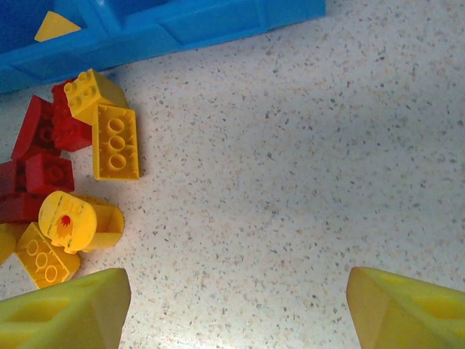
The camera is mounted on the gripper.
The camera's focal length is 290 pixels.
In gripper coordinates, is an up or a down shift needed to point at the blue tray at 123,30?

Up.

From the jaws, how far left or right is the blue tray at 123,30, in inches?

3.2 in left.

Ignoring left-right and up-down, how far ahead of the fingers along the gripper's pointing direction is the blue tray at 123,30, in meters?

0.163 m.

